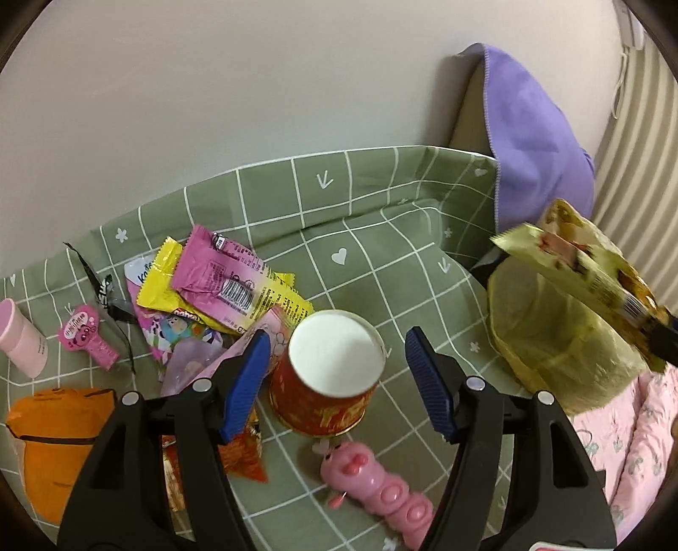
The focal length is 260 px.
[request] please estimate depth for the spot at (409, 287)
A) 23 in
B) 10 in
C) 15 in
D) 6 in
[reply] B) 10 in
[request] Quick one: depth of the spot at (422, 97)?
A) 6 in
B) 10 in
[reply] B) 10 in
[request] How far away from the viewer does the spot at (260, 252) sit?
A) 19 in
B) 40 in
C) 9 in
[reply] C) 9 in
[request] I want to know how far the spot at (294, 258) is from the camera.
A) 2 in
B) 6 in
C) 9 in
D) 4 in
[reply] C) 9 in
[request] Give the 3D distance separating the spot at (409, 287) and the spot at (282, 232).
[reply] 5 in.
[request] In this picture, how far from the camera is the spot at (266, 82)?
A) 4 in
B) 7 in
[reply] B) 7 in
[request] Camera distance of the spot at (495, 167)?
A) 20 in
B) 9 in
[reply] B) 9 in
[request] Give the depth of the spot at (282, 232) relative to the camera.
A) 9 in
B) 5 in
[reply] A) 9 in
